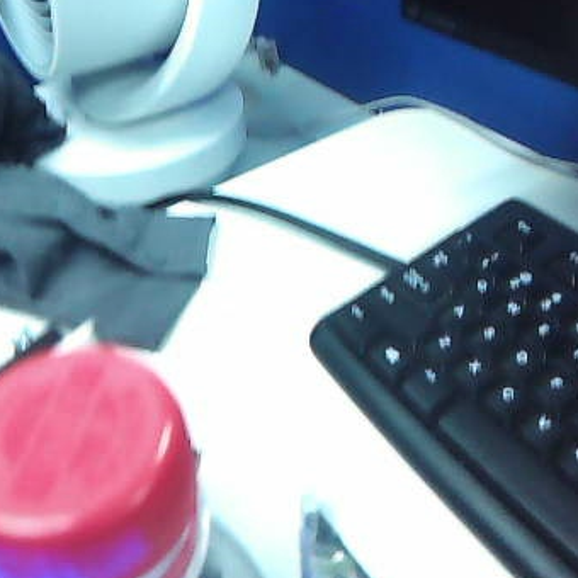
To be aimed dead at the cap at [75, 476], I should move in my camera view up.
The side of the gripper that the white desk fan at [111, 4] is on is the left.
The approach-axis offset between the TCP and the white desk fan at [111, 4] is 42.8cm.
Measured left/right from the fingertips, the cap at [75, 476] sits 0.3cm left.
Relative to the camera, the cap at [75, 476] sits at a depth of 8.5cm.
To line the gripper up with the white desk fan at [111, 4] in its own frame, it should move 5.0cm left and 5.8cm down.
